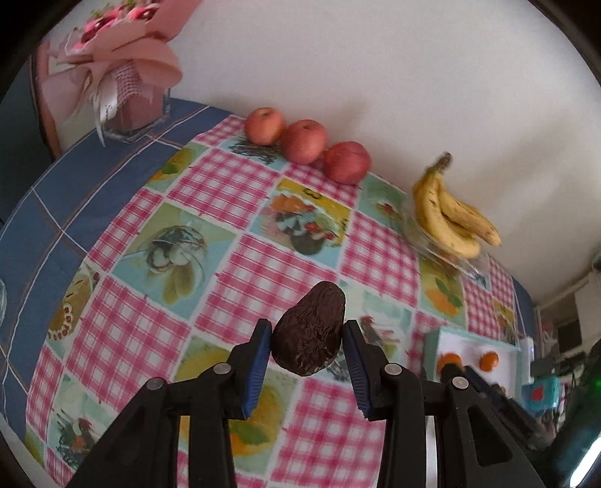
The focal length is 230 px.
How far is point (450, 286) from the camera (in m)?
0.33
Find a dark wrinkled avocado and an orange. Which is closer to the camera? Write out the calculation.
Dark wrinkled avocado: at (307, 334), depth ≈ 10.6 cm
Orange: at (489, 361), depth ≈ 25.5 cm
Comparison: 10.6 < 25.5
Closer: dark wrinkled avocado
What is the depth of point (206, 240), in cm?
24.6
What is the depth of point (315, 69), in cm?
28.9
